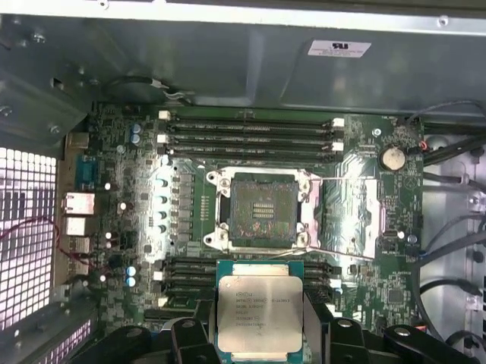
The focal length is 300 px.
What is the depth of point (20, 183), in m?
0.194
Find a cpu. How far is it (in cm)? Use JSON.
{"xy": [260, 314], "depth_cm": 14.6}
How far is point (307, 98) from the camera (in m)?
0.241
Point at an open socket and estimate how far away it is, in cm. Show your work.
Position in the image: (263, 210)
Opposite edges: (215, 209), (313, 212)
Apparent size = √((313 − 215)² + (212 − 209)²) = 98 px
True size ≈ 8.5 cm
Distance = focal length × true size ÷ apparent size = 300 × 8.5 ÷ 98 = 26.0 cm
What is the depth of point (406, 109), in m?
0.259
